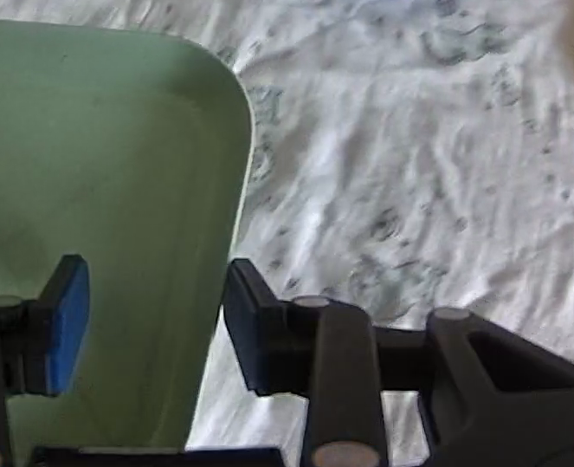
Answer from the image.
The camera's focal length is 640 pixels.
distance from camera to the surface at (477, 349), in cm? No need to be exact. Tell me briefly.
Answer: In this image, the depth of the surface at (477, 349) is roughly 9 cm.
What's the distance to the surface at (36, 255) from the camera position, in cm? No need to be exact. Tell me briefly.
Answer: From the lens, the surface at (36, 255) is about 16 cm away.
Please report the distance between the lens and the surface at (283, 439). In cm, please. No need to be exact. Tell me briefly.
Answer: The distance between the lens and the surface at (283, 439) is 22 cm.
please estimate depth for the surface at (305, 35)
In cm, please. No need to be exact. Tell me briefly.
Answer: The estimated depth of the surface at (305, 35) from the camera is 29 cm.
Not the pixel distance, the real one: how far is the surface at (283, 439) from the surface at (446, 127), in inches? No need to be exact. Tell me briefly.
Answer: The distance of the surface at (283, 439) from the surface at (446, 127) is about 6 in.
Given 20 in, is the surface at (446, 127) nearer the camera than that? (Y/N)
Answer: Y.
